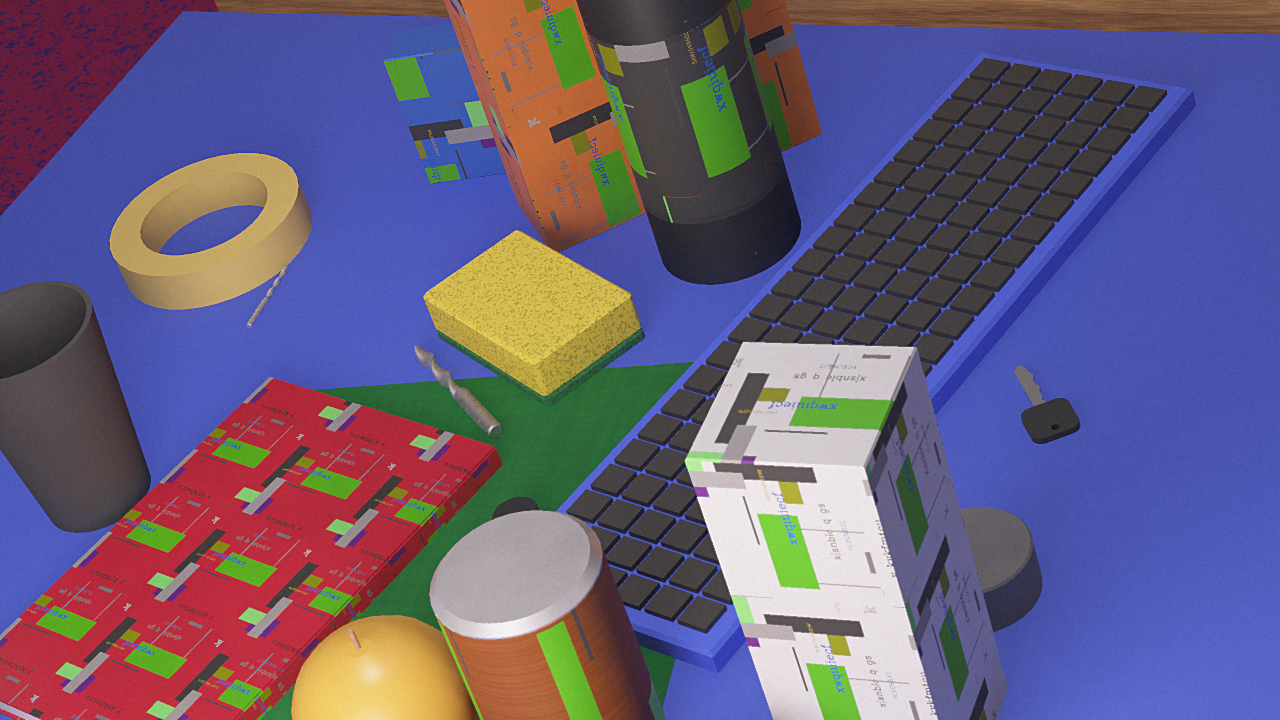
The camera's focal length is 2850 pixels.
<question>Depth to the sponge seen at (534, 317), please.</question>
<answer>143 cm</answer>
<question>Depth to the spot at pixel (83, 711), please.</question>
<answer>132 cm</answer>
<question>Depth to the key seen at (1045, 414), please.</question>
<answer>132 cm</answer>
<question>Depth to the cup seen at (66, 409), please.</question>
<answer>139 cm</answer>
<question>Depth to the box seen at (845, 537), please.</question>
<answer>106 cm</answer>
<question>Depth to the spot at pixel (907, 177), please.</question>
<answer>147 cm</answer>
